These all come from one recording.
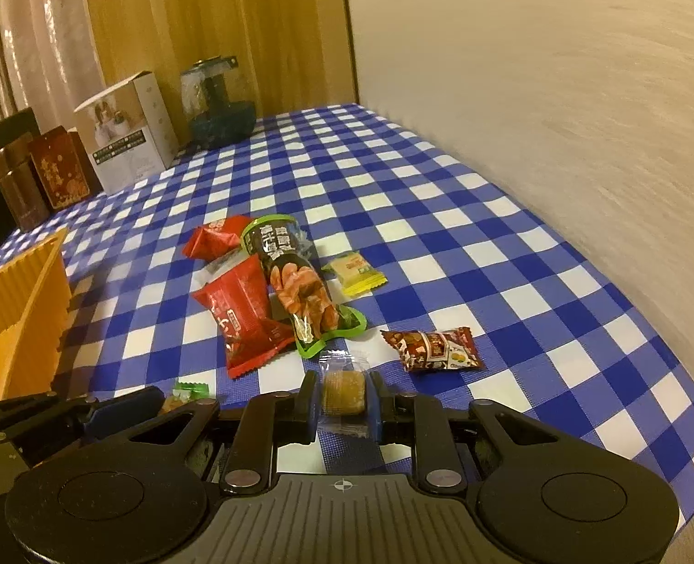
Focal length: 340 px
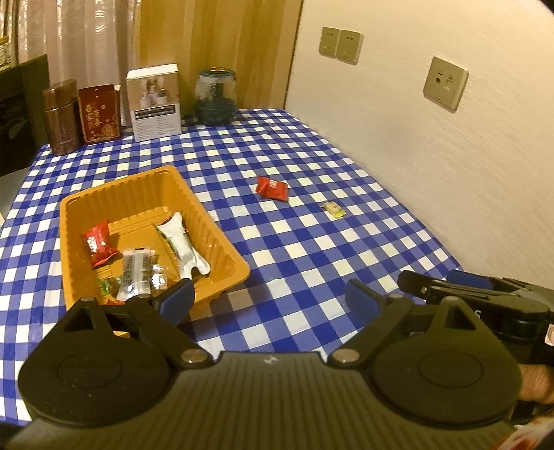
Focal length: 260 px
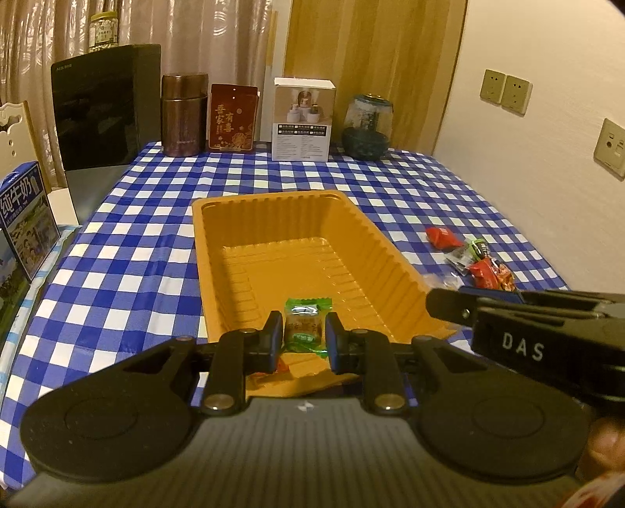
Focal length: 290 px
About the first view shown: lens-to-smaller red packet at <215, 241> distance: 275 millimeters
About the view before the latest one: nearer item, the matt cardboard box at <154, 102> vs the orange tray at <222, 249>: The orange tray
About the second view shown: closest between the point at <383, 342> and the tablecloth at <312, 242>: The point at <383, 342>
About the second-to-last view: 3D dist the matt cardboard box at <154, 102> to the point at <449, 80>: 671 millimeters
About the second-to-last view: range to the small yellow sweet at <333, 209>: 475 millimeters
